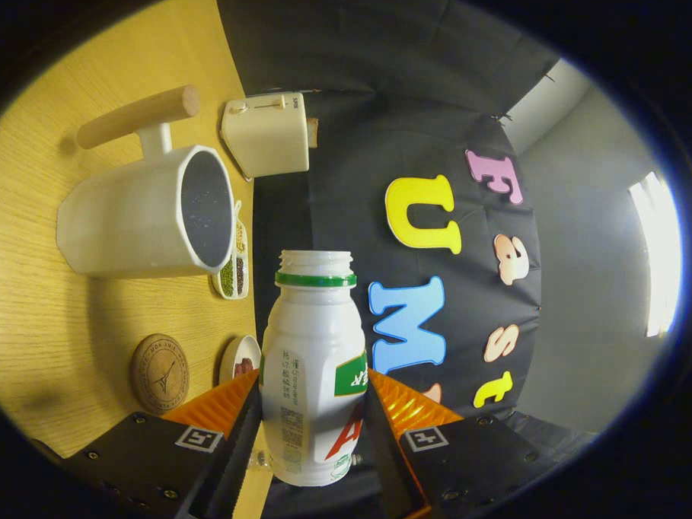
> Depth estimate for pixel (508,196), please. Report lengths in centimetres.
94.8 centimetres
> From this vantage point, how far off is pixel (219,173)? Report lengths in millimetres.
130 millimetres
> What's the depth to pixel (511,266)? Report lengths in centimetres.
90.0 centimetres
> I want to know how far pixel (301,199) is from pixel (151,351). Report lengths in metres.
0.725 metres
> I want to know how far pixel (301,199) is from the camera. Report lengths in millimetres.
806 millimetres
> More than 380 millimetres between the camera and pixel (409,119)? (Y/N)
Y
